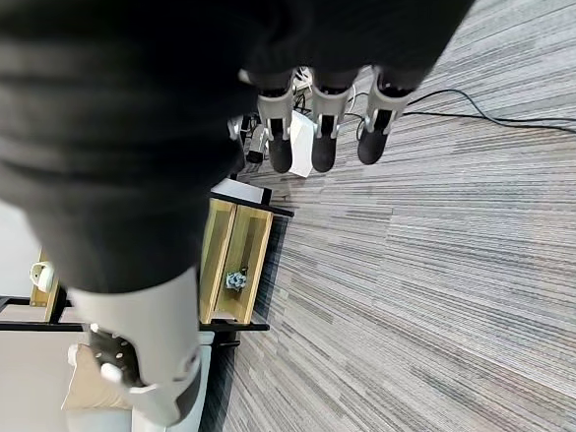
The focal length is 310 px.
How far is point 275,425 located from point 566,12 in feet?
4.624

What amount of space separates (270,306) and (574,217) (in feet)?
3.440

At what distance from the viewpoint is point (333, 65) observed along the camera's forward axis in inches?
2.82

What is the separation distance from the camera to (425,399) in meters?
0.695

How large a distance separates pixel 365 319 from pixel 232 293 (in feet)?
2.402

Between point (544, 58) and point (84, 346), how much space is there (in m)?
2.029

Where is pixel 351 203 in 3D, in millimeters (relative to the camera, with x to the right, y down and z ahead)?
(208, -41, 1047)

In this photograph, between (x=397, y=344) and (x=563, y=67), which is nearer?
(x=563, y=67)

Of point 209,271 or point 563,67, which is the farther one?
point 209,271

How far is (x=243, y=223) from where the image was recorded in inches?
57.33

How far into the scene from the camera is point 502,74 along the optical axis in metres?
0.722

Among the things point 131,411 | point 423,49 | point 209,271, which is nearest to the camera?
point 423,49

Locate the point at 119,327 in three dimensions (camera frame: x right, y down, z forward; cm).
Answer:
(-3.1, 2.1, 5.5)

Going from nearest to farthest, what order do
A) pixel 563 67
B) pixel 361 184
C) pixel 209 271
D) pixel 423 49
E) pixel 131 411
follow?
pixel 423 49, pixel 563 67, pixel 361 184, pixel 209 271, pixel 131 411

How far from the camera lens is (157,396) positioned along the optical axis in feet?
0.221

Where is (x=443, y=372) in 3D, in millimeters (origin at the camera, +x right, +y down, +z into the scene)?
(333, 337, 677)

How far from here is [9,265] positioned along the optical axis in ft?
3.539

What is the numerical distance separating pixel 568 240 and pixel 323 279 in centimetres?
65.8

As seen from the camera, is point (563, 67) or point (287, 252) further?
point (287, 252)

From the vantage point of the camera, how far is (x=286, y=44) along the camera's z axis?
0.063 m

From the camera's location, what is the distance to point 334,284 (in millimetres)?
1031

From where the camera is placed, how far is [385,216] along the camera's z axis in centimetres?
91.5

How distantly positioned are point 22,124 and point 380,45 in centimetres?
6.6
